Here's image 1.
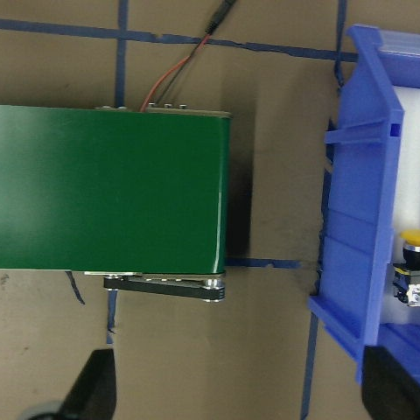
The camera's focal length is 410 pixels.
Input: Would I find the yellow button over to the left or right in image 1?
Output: Right.
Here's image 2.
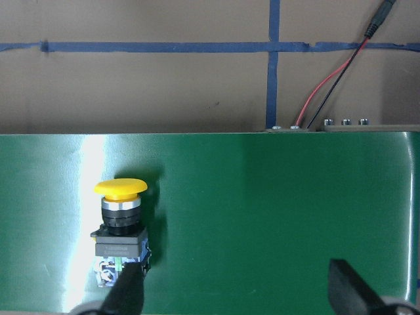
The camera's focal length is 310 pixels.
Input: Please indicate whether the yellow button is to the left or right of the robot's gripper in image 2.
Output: Left.
